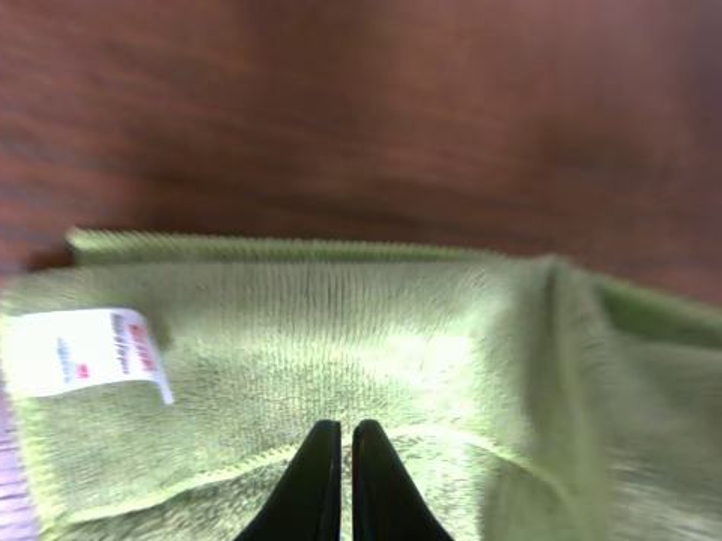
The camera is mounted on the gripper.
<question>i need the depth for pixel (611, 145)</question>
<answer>0.216 m</answer>
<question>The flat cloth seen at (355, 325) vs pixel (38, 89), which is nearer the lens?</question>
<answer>pixel (38, 89)</answer>
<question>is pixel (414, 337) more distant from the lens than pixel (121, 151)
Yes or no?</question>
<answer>yes</answer>
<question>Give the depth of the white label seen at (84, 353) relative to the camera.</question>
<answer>0.127 m</answer>
